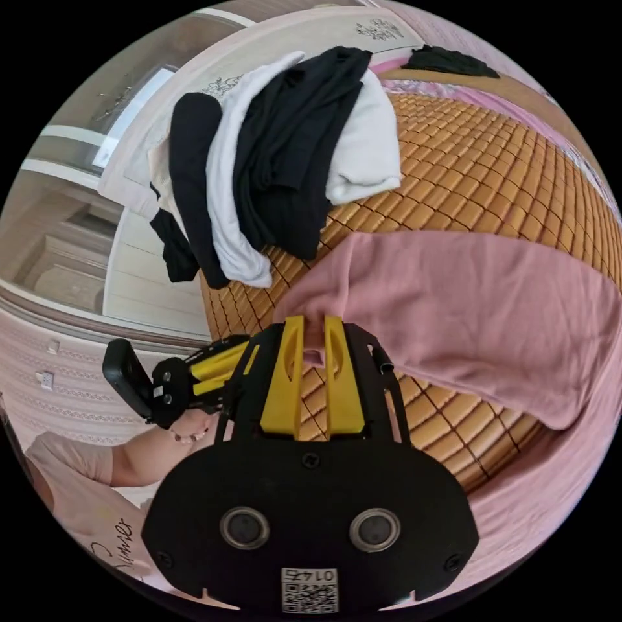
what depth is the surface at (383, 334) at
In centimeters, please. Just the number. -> 16.0
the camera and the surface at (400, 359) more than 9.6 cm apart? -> yes
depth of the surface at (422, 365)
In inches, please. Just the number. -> 5.4
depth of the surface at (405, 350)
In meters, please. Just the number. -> 0.146
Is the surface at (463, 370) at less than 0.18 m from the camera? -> yes
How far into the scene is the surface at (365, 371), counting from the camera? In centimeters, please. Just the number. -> 7.8
